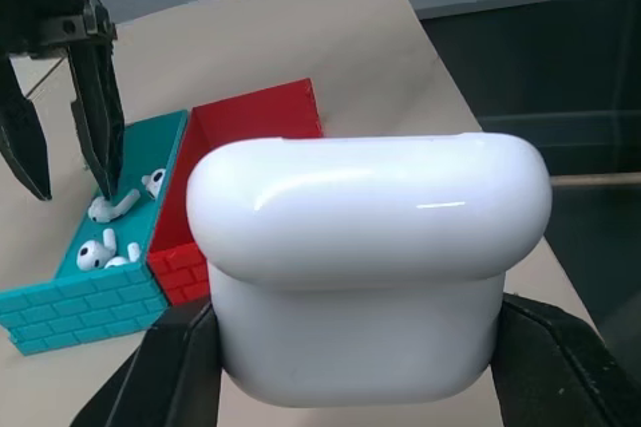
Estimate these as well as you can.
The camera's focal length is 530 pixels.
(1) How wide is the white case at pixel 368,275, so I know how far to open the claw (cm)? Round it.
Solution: Around 5 cm across.
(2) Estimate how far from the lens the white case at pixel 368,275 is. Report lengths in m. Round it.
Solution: Looks like 0.07 m.
